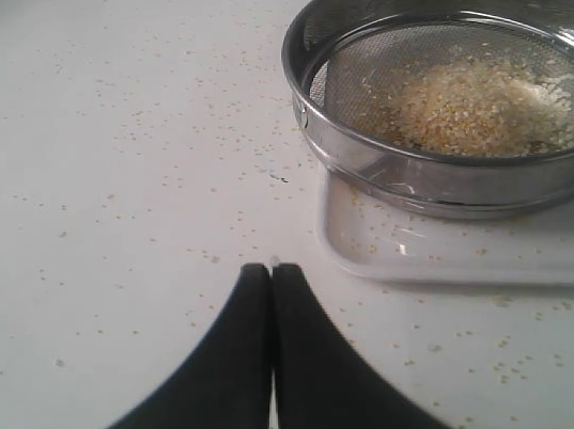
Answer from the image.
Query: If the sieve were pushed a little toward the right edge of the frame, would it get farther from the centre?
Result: Yes
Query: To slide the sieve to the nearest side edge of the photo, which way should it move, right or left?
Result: Right
